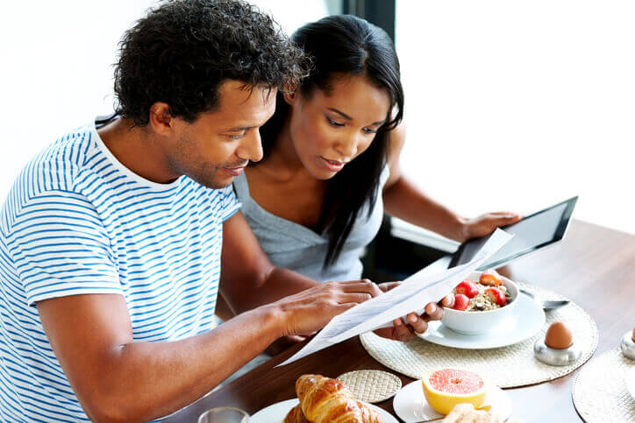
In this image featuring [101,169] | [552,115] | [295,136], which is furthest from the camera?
[552,115]

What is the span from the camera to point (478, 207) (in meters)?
3.01

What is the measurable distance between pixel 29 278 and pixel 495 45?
2067 millimetres

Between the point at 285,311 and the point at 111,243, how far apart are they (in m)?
0.32

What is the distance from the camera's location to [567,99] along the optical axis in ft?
8.34

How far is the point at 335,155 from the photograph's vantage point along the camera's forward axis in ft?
5.26

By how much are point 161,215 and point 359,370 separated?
467mm

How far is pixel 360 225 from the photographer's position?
188cm

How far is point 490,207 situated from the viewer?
9.70 feet

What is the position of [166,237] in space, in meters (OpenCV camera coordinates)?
(-0.29, 0.05, 1.35)

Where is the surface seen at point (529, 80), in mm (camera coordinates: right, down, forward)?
(783, -487, 2627)

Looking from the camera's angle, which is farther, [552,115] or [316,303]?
[552,115]

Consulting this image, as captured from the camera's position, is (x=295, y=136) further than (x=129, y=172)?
Yes

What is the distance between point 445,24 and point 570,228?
1250 millimetres

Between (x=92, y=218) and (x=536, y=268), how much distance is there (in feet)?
3.27

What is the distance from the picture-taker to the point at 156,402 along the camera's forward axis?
1080 mm

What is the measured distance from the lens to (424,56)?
9.67 ft

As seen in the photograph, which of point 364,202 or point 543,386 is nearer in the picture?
point 543,386

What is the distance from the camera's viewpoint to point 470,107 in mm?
2850

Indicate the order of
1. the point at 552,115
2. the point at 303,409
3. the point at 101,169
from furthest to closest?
the point at 552,115
the point at 101,169
the point at 303,409

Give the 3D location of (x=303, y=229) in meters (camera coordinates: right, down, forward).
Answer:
(-0.04, 0.04, 1.82)

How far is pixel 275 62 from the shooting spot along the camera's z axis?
122 cm

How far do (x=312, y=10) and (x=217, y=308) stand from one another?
62.4 inches
